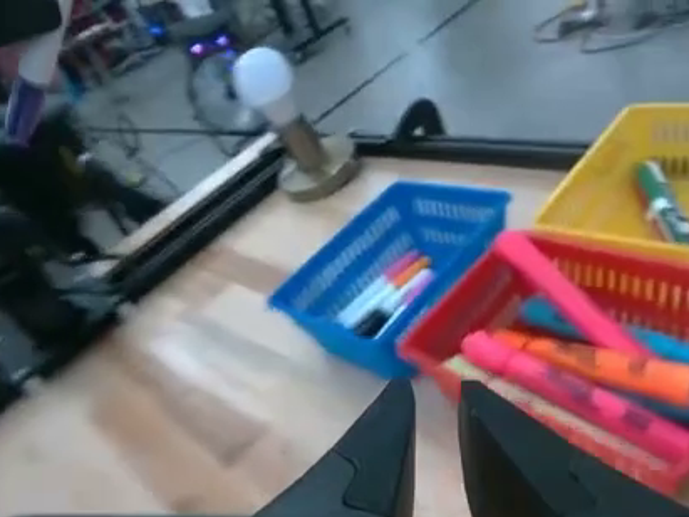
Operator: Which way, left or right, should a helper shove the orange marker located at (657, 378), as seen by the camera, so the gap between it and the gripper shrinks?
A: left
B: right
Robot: A: left
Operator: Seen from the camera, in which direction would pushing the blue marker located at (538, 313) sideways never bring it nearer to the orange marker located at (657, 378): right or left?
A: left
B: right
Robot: A: left
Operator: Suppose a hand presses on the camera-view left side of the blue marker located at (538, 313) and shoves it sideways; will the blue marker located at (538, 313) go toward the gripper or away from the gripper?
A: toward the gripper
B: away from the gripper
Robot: B: away from the gripper
